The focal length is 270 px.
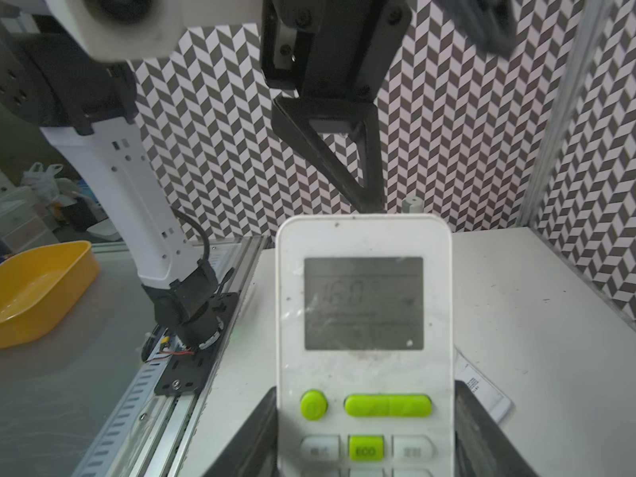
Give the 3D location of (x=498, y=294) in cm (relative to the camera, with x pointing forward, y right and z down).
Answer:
(48.4, 36.1, 10.5)

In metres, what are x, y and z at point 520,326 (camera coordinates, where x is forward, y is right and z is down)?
(0.421, 0.356, 0.145)

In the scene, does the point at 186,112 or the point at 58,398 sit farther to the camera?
the point at 186,112

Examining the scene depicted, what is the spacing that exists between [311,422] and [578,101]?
2.393 feet

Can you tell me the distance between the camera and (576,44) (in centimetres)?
47.8

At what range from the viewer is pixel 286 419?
3.23 inches

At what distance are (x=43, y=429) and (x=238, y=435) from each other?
21.62 inches

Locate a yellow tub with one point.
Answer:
(19, 289)

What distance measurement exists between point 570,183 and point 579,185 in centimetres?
2.2

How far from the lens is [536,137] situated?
573mm

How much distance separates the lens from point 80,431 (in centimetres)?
41.4

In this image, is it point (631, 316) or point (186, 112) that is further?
point (186, 112)

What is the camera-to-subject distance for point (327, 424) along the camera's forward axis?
80 millimetres

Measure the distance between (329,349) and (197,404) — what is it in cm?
42.5

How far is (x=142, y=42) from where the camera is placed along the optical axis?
0.344 ft

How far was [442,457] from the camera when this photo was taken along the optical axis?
2.88 inches

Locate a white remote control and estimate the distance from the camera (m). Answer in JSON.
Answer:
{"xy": [363, 305], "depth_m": 0.081}

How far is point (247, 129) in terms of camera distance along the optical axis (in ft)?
2.156

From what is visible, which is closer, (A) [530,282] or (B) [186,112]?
(A) [530,282]
